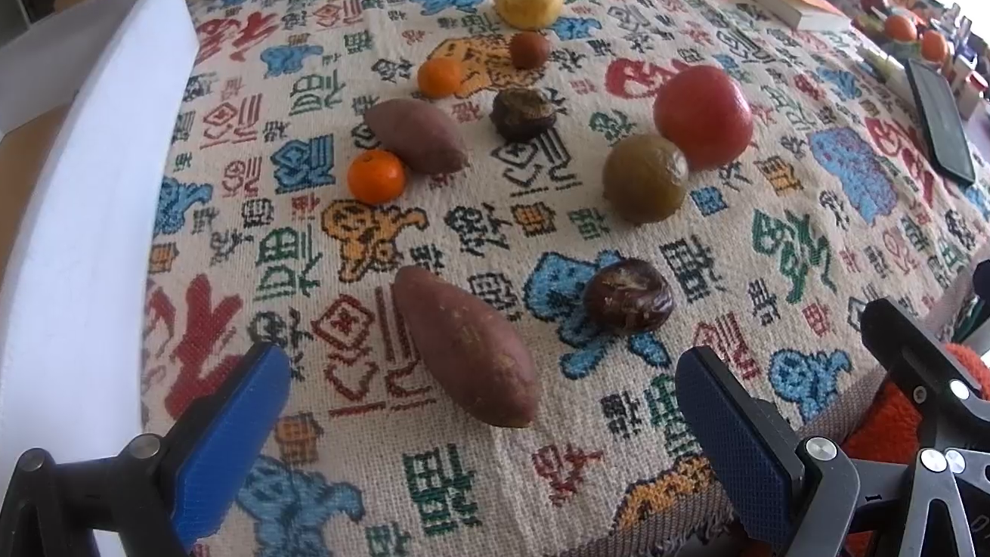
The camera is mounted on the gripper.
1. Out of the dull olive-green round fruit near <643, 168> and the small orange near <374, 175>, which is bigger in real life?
the dull olive-green round fruit
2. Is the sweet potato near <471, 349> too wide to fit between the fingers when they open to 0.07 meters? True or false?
false
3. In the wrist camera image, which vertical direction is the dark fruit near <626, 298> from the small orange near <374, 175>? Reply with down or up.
down
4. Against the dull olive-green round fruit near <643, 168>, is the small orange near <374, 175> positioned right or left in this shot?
left
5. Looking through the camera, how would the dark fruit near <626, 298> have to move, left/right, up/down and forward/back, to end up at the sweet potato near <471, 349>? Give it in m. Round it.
0.07 meters left, then 0.01 meters down, then 0.03 meters back
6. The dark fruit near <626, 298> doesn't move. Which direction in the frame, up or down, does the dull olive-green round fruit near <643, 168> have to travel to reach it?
down
